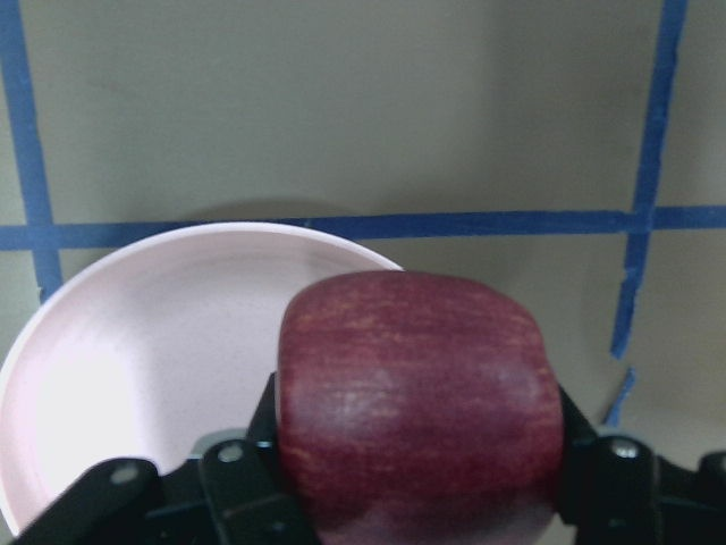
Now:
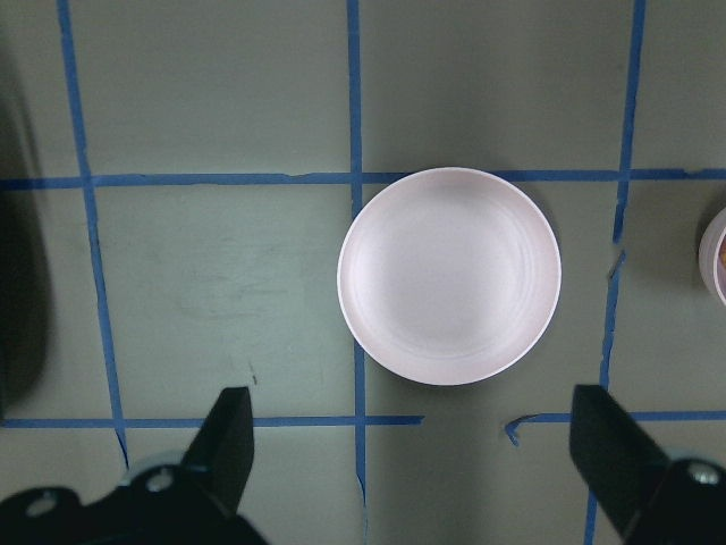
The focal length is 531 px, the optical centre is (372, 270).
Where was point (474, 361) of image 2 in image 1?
out of view
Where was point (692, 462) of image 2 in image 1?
on the gripper
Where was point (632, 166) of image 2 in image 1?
[655, 200]
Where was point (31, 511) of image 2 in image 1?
on the gripper
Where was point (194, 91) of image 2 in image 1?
out of view
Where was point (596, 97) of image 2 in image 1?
[581, 47]
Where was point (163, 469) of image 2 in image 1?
on the gripper
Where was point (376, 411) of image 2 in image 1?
out of view
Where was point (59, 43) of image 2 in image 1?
out of view
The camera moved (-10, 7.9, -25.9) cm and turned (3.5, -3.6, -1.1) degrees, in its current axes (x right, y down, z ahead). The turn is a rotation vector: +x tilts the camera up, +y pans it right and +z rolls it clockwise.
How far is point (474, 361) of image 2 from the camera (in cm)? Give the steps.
Same point in image 1: out of view, so can't triangulate
Depth by eye ≈ 49.4 cm
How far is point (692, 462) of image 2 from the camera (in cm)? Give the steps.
Same point in image 1: it moves with the camera, so can't triangulate
Depth by eye ≈ 10.1 cm
